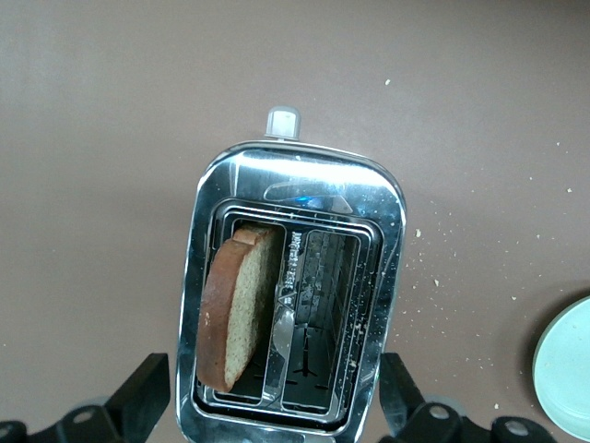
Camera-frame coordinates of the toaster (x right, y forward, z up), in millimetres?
(5, 289, -132)
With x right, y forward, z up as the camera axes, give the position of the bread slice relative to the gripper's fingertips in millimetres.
(-26, 54, 20)
